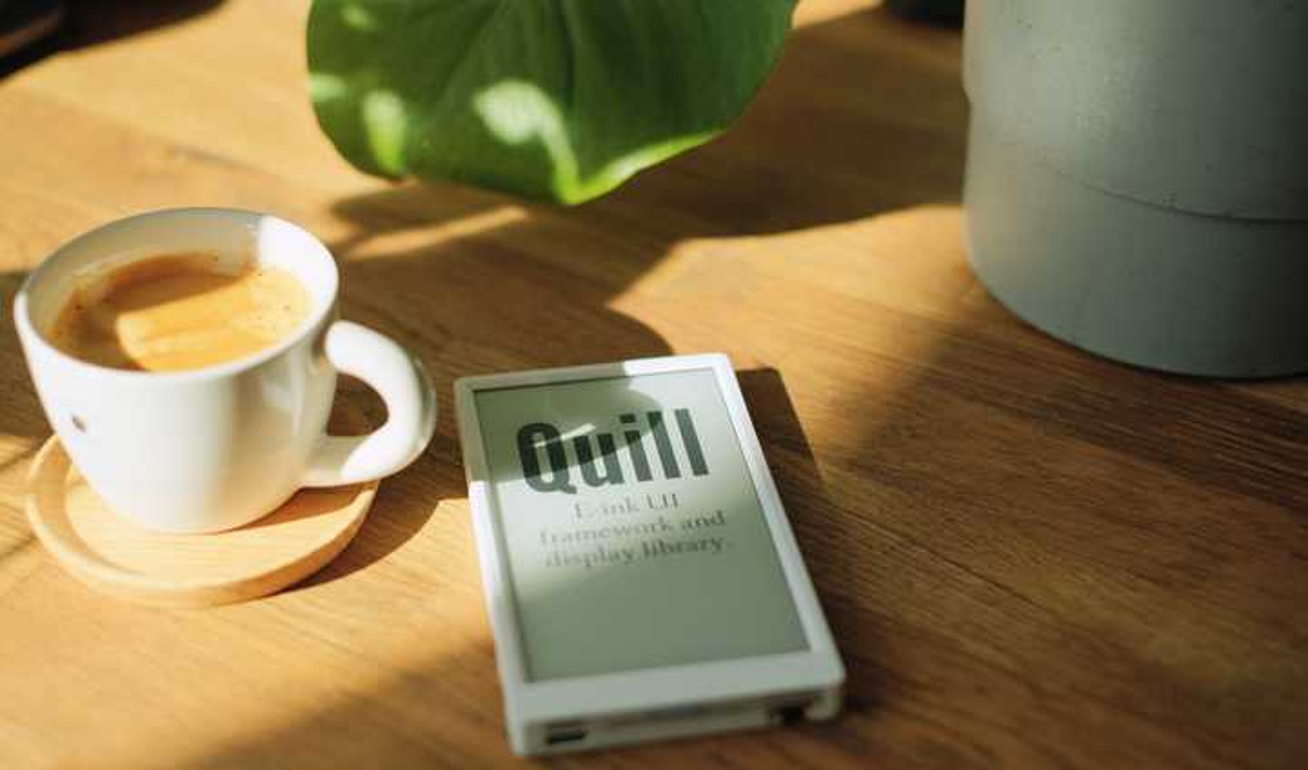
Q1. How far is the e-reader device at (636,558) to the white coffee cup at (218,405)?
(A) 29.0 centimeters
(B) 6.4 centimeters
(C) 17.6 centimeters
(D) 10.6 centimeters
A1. (D) 10.6 centimeters

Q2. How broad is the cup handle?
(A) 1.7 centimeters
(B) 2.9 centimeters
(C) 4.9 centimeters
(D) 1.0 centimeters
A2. (B) 2.9 centimeters

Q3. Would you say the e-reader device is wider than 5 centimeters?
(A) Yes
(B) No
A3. (A) Yes

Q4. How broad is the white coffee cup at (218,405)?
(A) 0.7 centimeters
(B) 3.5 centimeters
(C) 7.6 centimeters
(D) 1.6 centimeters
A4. (C) 7.6 centimeters

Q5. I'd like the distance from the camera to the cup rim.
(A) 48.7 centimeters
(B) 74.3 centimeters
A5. (A) 48.7 centimeters

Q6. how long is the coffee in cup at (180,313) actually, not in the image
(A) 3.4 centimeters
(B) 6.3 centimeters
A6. (B) 6.3 centimeters

